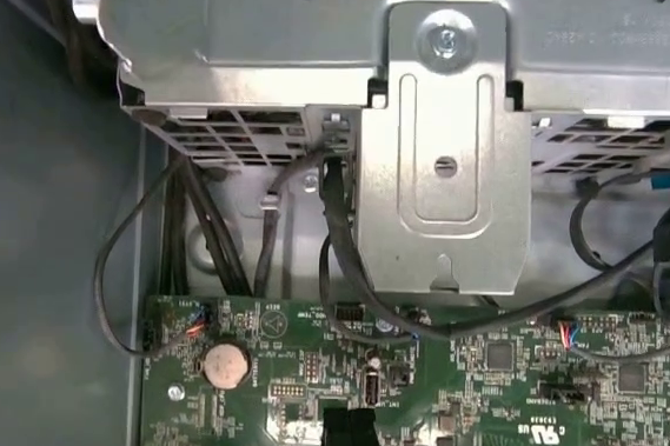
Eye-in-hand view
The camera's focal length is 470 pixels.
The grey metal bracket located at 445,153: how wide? 0.048 m
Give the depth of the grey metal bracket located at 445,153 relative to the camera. 0.132 m
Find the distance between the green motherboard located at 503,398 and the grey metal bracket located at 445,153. 0.130 m
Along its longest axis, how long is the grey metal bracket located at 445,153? 0.081 m
